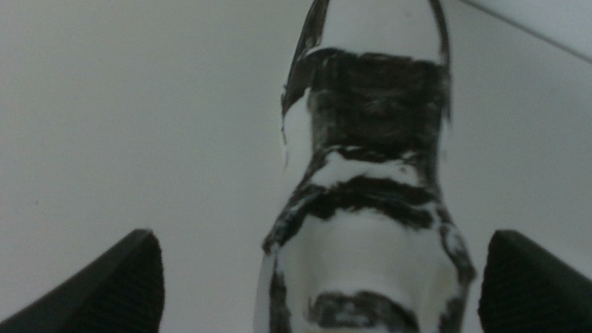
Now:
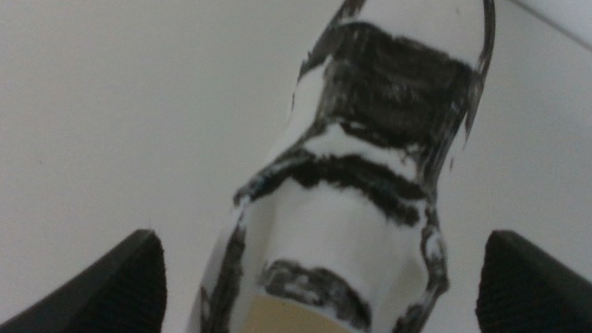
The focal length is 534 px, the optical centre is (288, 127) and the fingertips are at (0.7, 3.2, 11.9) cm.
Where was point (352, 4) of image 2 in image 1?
[312, 33]
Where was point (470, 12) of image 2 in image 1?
[420, 13]
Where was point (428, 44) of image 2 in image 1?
[391, 53]
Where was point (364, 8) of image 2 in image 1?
[324, 35]
